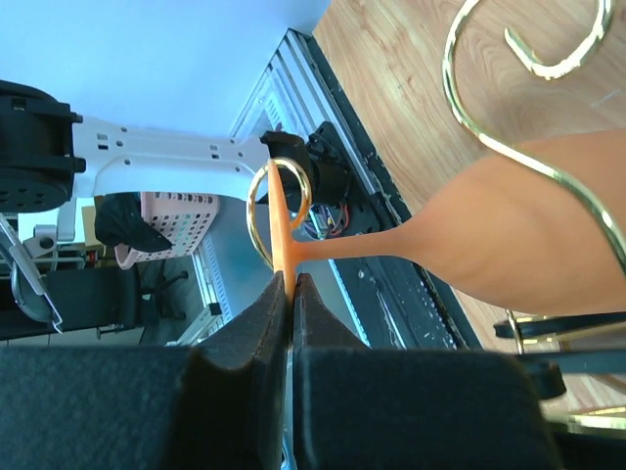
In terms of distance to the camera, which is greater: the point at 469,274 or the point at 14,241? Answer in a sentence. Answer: Comparing the point at 14,241 and the point at 469,274, the more distant object is the point at 14,241.
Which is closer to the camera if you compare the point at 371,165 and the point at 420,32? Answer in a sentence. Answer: Comparing the point at 371,165 with the point at 420,32, the nearer to the camera is the point at 420,32.
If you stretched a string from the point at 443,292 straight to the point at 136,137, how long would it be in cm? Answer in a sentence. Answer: The Euclidean distance from the point at 443,292 to the point at 136,137 measures 36.5 cm.
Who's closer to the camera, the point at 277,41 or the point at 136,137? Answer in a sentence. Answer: Of the two, the point at 277,41 and the point at 136,137, the one nearest the camera is the point at 136,137.
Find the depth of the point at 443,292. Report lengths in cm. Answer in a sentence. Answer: The point at 443,292 lies at roughly 44.0 cm from the camera.
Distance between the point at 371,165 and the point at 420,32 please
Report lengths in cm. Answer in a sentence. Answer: Going straight from the point at 371,165 to the point at 420,32 covers 17.3 cm.
